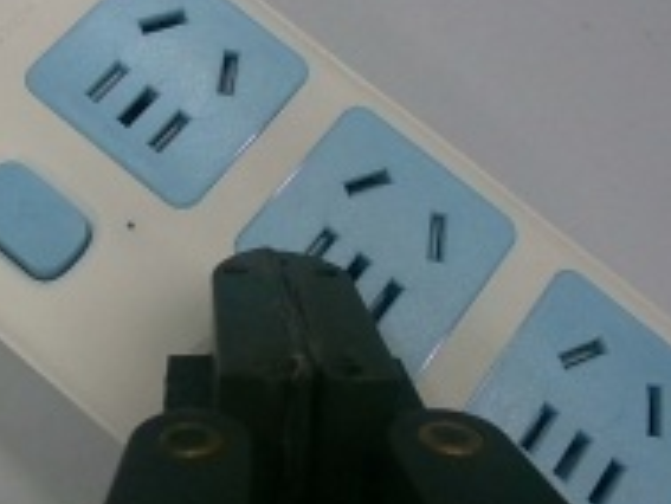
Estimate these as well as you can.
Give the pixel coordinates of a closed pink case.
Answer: I can't answer that: there isn't a closed pink case in the photo.
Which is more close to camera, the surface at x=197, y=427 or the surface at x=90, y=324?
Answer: I'd say the surface at x=197, y=427.
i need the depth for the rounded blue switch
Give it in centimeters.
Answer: It's 10.8 cm away.
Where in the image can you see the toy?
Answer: This photo doesn't show any toy.
